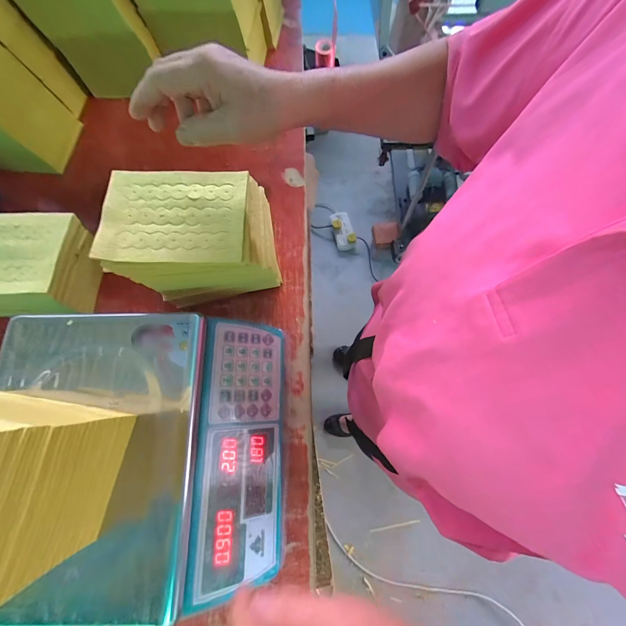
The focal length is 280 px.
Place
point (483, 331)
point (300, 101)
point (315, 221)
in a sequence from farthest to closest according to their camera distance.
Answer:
point (315, 221)
point (300, 101)
point (483, 331)

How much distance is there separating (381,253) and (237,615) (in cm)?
135.4

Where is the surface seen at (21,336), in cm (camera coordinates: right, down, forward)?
(-33.9, 2.8, 32.8)

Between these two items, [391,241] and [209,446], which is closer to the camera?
[209,446]

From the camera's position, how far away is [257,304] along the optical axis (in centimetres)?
44.5

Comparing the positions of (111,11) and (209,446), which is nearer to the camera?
(209,446)

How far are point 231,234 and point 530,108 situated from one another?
0.274m

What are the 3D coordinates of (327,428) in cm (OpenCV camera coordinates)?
(6.1, 47.9, 116.4)

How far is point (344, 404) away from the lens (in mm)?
1250

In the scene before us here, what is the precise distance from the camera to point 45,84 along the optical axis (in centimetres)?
46.7

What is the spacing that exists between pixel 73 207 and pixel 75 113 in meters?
0.175

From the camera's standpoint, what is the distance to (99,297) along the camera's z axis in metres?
0.437

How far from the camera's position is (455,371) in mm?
189

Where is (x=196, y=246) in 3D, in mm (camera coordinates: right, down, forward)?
(-128, -74, 311)

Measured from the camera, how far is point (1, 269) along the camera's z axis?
36.6 cm

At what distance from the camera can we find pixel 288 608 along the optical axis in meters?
0.193

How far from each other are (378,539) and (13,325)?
1.286 meters

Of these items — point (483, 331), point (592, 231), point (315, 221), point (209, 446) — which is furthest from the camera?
point (315, 221)

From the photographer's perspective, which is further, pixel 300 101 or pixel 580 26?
pixel 300 101

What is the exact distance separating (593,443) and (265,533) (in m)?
0.331

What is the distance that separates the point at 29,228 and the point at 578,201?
0.573 m

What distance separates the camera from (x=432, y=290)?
221 mm

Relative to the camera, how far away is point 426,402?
0.216 meters
